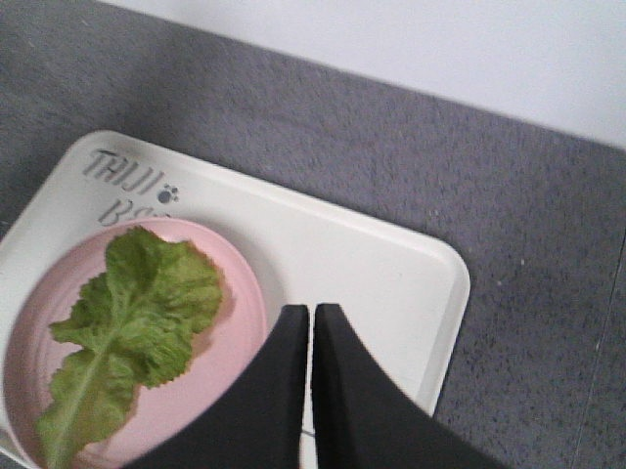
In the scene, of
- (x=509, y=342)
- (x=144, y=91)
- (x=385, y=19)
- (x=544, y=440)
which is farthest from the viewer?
(x=144, y=91)

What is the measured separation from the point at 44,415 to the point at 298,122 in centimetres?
31.7

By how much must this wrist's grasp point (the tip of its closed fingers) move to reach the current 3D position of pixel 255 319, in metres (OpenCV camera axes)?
(-0.041, 0.049, 0.246)

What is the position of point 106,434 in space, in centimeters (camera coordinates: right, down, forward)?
(-14.1, 15.2, 33.9)

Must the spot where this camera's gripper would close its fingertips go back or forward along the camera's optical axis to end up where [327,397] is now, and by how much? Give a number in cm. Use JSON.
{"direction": "back", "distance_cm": 3.6}

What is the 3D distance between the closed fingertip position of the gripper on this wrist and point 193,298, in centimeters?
26.5

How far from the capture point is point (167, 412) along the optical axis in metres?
0.349

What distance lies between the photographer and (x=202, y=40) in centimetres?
53.9

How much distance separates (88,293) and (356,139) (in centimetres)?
26.7

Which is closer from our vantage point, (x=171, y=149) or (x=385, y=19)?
(x=385, y=19)

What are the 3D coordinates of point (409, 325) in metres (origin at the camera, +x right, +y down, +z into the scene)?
(0.076, 0.084, 0.369)

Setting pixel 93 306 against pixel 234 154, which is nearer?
pixel 93 306

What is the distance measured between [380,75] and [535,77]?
5.60 inches

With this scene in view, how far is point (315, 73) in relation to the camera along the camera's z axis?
501 mm

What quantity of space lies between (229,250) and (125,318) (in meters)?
0.090

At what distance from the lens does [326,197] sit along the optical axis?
0.430 m

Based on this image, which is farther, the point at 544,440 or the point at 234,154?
the point at 234,154

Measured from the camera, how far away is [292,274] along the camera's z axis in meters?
0.393

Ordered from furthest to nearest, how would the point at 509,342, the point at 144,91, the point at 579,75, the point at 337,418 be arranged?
the point at 144,91 → the point at 579,75 → the point at 509,342 → the point at 337,418

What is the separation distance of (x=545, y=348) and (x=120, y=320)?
1.026 ft

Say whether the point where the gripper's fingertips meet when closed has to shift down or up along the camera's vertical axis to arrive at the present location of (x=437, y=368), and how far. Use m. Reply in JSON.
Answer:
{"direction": "down", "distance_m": 0.080}

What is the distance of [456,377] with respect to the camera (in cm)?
35.1

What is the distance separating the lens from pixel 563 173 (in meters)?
0.423

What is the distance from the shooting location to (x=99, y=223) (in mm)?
435

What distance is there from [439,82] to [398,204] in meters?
0.129

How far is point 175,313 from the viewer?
1.182 ft

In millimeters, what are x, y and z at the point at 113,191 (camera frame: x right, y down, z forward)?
(-181, -23, 451)
